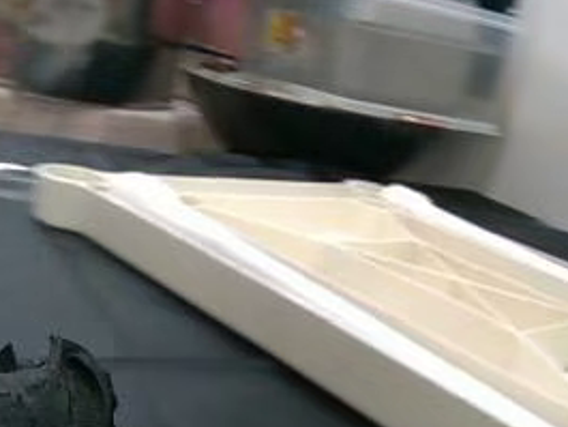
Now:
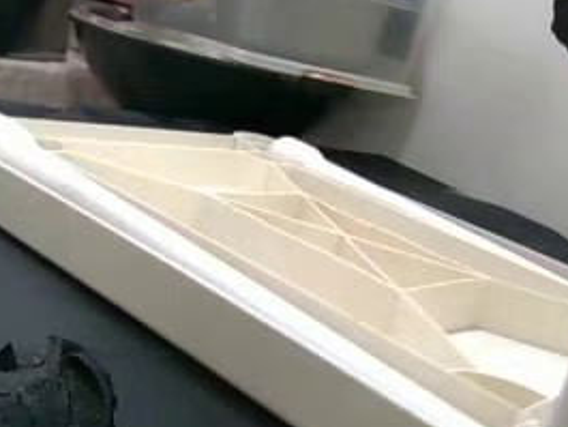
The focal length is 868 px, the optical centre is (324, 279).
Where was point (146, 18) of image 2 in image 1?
[250, 69]
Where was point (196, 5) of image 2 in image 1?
[295, 57]
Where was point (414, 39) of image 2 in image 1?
[500, 81]
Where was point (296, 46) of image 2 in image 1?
[390, 91]
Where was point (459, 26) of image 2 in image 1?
[543, 68]
